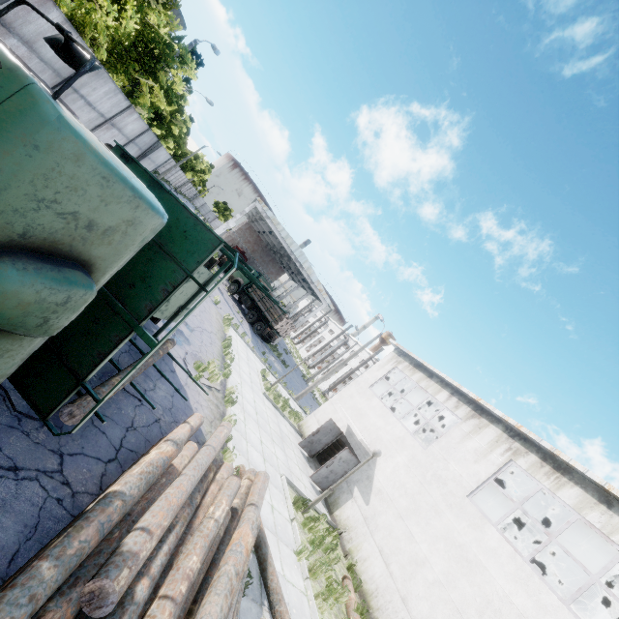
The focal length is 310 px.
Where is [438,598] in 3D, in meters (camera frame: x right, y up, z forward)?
(3.81, -8.53, 9.14)

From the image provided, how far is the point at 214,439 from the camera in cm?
677

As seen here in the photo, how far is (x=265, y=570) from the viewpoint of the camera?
21.1 ft

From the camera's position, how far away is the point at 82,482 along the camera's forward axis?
14.4 feet

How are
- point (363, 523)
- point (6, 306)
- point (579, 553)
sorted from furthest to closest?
point (579, 553)
point (363, 523)
point (6, 306)

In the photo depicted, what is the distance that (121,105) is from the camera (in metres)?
9.91

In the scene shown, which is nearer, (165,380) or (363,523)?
(165,380)

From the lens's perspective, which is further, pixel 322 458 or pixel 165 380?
pixel 322 458

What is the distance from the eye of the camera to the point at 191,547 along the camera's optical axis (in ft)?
13.5

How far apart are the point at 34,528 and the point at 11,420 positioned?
4.68ft

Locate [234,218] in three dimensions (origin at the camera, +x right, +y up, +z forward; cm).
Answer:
(-744, 908, 3073)

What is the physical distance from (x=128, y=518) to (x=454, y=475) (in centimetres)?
1158

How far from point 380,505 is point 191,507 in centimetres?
1005

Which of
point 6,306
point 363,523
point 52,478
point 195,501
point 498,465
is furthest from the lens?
point 363,523

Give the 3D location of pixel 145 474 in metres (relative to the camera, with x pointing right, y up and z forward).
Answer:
(-2.17, -2.19, 4.11)

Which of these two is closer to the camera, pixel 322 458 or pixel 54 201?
pixel 54 201

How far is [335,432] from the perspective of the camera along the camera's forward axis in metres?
16.5

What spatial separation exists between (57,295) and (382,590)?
12658mm

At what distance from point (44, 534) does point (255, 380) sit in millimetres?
14088

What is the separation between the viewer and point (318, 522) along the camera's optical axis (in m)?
11.3

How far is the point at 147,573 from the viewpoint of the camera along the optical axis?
3348 mm

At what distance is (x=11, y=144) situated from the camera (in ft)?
6.84

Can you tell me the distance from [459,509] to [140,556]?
36.2 feet
